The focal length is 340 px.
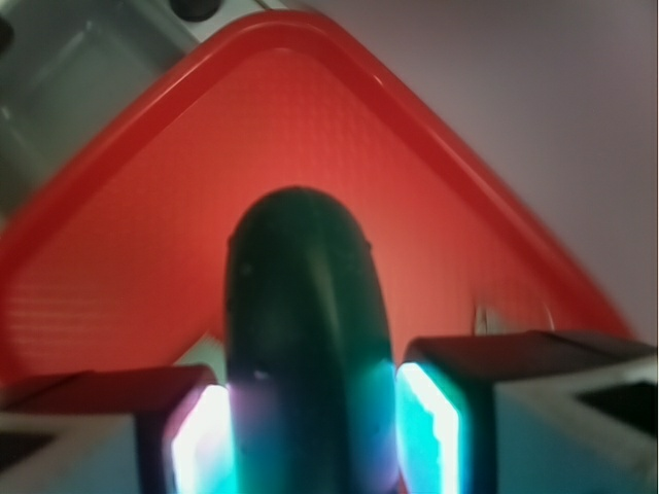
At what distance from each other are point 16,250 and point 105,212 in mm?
61

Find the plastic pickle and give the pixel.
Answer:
[304,329]

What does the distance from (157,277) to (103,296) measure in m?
0.035

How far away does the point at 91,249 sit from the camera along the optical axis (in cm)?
20.7

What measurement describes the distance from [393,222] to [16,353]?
0.258 meters

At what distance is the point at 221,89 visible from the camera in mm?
220

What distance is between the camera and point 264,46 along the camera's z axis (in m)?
0.223

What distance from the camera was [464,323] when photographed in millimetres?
226

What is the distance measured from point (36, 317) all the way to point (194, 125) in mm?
158

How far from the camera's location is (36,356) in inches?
7.86

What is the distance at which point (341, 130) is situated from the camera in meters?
0.225

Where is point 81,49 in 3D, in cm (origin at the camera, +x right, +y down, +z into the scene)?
(-16.9, -14.8, 22.9)

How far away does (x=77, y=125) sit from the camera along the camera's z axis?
0.225 meters

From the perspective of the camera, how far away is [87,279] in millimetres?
205

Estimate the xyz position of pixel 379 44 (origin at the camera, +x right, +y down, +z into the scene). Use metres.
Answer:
(0.044, -0.136, 0.217)
